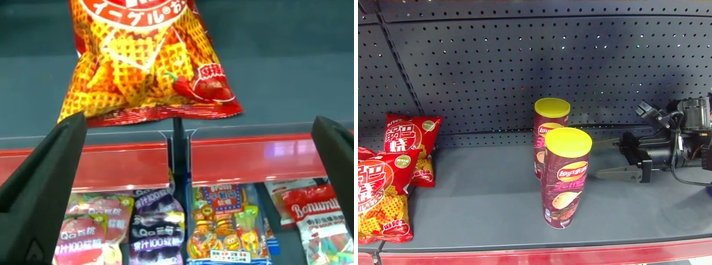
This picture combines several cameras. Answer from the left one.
**Question:** Depth estimate for the red snack bag located at (144, 52), please.
**Answer:** 210 mm

**Question:** Depth estimate for the spot at (292, 119), please.
**Answer:** 246 mm

**Question:** Depth estimate for the spot at (146, 56), please.
**Answer:** 210 mm

